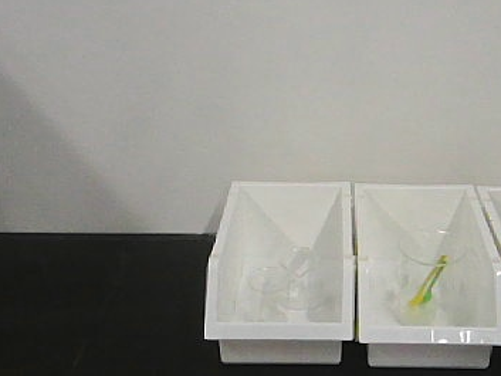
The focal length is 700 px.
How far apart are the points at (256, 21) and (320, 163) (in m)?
0.21
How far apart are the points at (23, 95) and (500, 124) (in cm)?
63.4
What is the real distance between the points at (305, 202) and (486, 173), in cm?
25.2
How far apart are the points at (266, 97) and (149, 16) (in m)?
0.18
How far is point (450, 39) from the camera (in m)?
0.88
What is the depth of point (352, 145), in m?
0.95
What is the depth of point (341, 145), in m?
0.94
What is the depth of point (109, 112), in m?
0.93
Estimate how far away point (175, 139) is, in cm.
94.3
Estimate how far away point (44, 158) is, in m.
0.96
